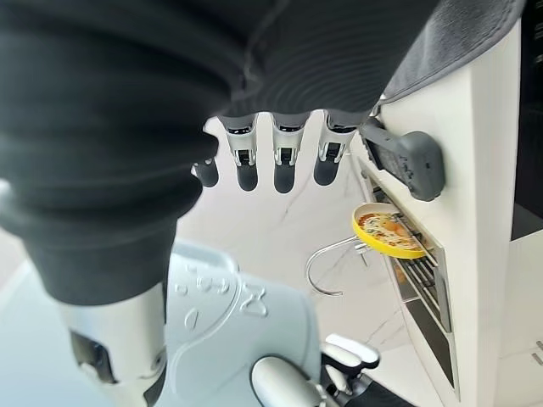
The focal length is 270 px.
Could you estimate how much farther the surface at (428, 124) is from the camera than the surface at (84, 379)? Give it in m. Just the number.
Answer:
0.162
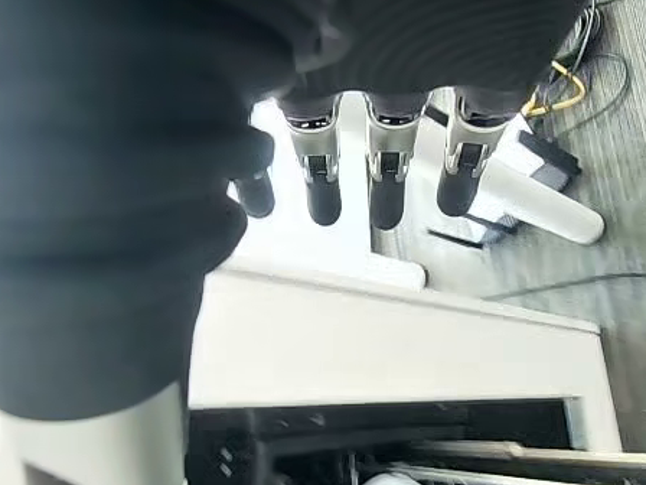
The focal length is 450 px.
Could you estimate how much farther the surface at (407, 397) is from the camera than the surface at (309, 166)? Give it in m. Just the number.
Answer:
0.219
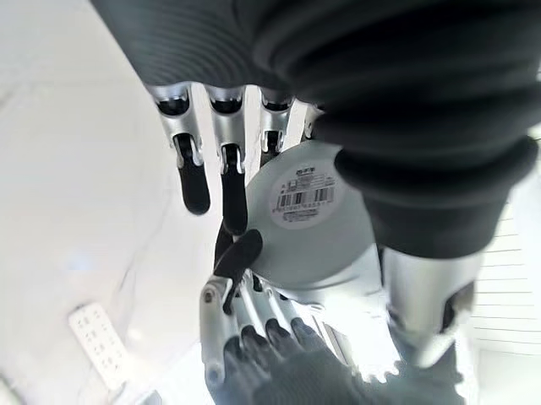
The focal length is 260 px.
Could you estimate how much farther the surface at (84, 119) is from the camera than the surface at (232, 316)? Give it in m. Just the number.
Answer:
0.545
